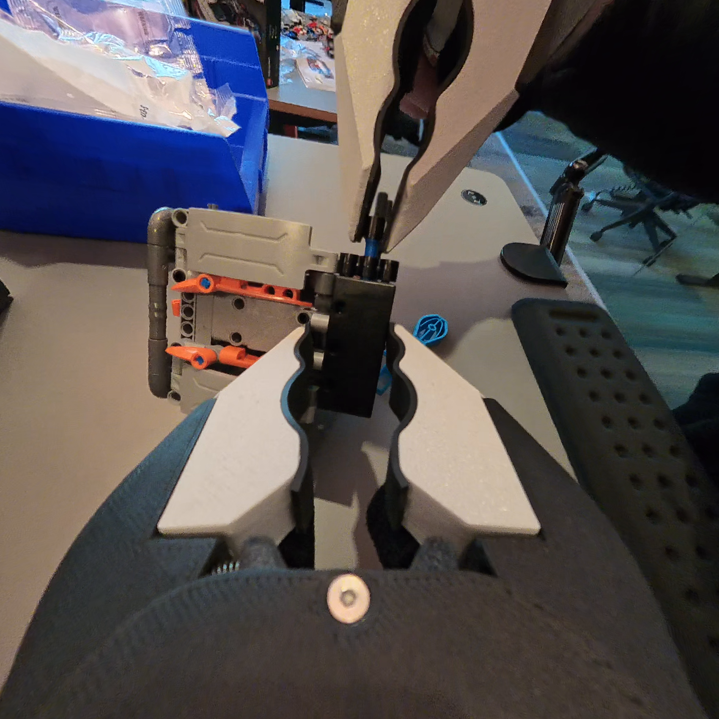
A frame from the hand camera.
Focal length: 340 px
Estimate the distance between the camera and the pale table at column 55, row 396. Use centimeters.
20.6

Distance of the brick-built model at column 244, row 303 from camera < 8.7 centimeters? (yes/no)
No.

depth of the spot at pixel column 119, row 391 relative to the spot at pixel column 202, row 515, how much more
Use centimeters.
15.3

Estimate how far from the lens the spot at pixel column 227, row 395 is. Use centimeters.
9.3

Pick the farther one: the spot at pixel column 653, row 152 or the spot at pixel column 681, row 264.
spot at pixel column 681, row 264

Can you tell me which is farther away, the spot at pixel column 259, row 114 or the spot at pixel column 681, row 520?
spot at pixel column 259, row 114

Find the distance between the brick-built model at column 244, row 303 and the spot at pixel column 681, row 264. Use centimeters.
338.8

